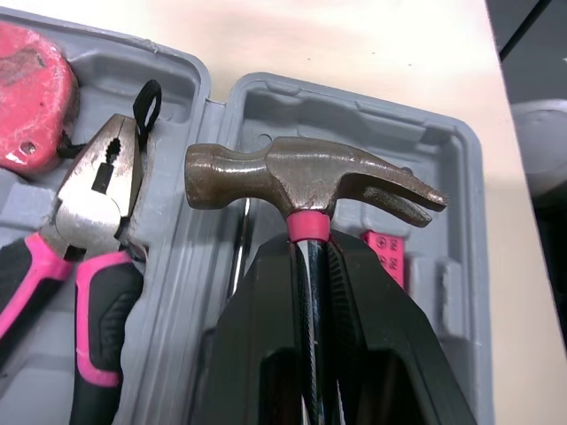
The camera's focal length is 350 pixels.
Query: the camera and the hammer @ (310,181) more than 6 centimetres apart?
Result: yep
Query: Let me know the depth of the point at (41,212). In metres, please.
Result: 0.130 metres
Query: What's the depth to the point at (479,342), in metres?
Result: 0.132 metres
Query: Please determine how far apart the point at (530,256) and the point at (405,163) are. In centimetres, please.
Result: 7.3 centimetres
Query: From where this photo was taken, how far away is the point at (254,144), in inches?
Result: 6.2 inches
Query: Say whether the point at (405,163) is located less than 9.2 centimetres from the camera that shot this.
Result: nope
